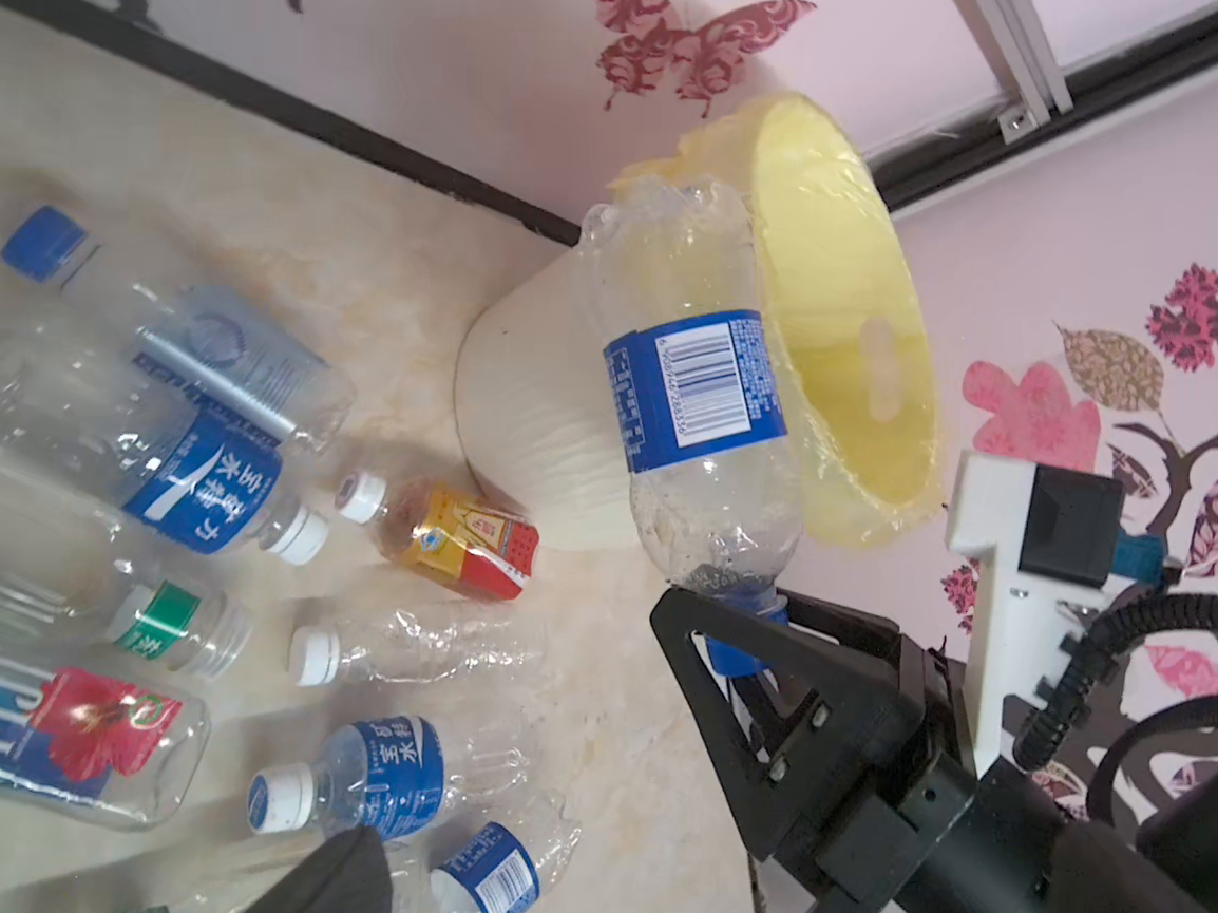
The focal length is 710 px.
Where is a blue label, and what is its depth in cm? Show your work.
Position in the image: (692, 371)
Edge pixels: (615, 406), (771, 370)
Size in the image = sqrt((771 - 615)**2 + (406 - 370)**2) = 160 px
Physical size ~ 5.3 cm
Depth = focal length * physical size / size in the image = 710 * 5.3 / 160 = 23.5 cm
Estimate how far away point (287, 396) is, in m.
0.40
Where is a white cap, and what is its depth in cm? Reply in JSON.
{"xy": [284, 788], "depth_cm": 36.9}
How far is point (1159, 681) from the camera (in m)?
0.59
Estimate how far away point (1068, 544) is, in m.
0.21
